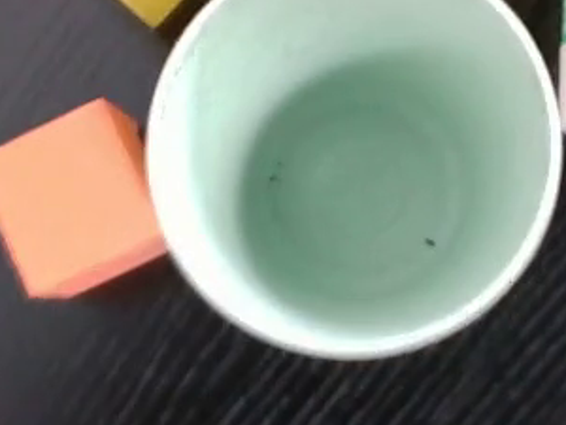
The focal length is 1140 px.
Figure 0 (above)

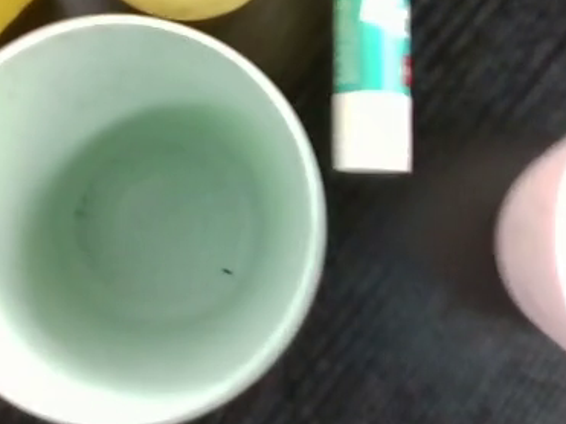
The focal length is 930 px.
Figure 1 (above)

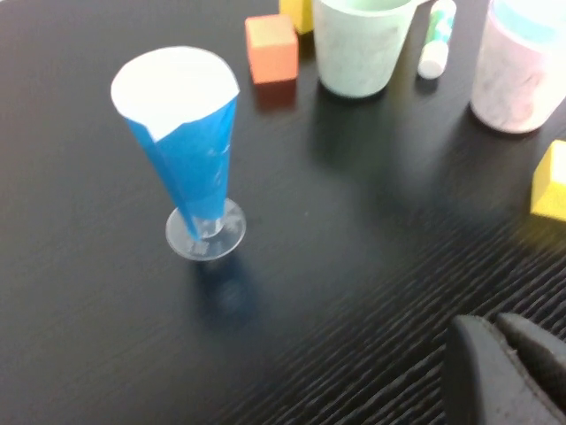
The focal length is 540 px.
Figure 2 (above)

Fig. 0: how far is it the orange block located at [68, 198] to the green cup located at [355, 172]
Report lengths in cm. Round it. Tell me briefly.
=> About 7 cm.
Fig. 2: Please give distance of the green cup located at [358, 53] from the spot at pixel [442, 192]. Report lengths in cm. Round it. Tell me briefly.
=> Around 12 cm.
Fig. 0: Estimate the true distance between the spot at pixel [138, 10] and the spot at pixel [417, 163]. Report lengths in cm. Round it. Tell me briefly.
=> Roughly 8 cm in a straight line.
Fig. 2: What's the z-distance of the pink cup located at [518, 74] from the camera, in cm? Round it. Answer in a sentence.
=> The depth is 36 cm.
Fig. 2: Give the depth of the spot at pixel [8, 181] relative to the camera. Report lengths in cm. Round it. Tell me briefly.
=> Close to 38 cm.
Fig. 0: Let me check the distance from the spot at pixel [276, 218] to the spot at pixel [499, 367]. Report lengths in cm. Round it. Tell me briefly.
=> Straight line: 7 cm.
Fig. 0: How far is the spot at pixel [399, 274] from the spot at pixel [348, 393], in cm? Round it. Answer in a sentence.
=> That's roughly 5 cm.
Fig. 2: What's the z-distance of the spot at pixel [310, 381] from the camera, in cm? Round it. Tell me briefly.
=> 29 cm.
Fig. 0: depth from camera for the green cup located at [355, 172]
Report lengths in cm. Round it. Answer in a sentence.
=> The depth is 28 cm.
